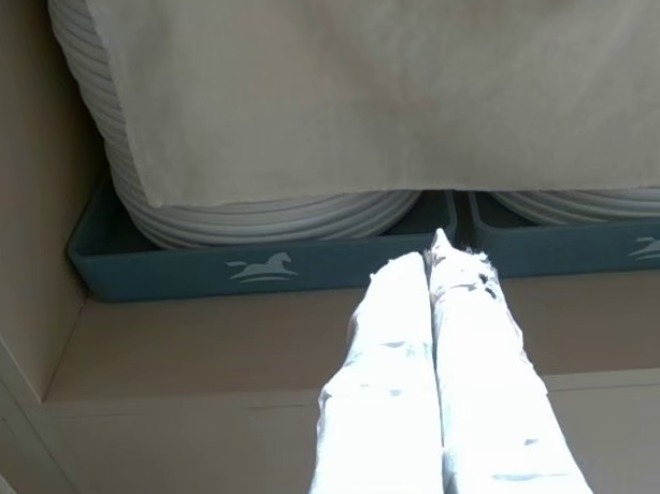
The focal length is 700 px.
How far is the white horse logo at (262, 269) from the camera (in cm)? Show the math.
Actual size ≈ 3.6 cm
Edge pixels: (230, 276), (285, 265)
Size in pixels = sqrt((285 - 230)^2 + (276 - 265)^2) = 56 px
Distance = focal length * actual size / size in pixels = 700 * 3.6 / 56 = 45.0 cm
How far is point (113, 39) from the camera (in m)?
0.356
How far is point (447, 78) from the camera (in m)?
0.353
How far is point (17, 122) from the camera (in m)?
0.401
